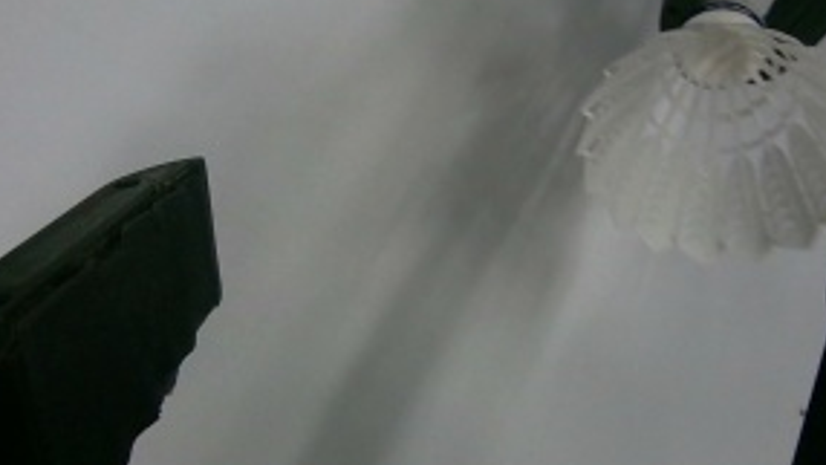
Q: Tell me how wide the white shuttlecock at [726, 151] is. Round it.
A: About 7 cm.
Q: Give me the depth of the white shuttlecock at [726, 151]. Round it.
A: The camera is 17 cm from the white shuttlecock at [726, 151].
